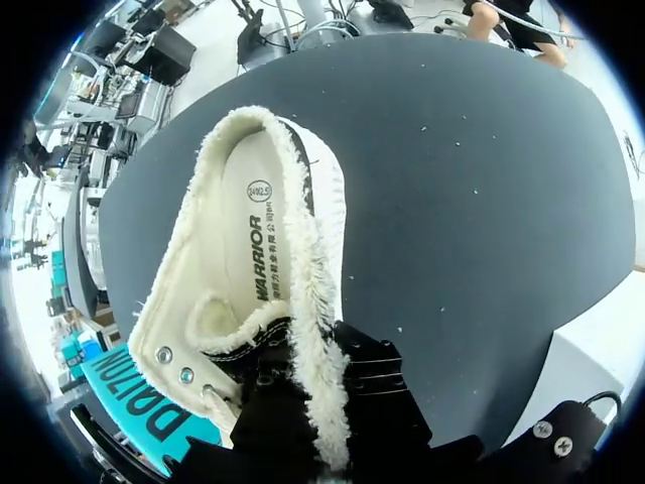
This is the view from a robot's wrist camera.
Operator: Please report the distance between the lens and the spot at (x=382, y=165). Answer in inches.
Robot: 6 in
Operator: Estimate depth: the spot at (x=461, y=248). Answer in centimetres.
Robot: 14 cm
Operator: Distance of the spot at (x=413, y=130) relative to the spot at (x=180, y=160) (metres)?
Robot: 0.25 m
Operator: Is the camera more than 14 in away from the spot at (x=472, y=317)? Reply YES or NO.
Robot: NO
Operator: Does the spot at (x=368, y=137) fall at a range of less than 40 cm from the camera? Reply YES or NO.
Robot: YES
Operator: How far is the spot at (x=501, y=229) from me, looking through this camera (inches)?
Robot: 5 in
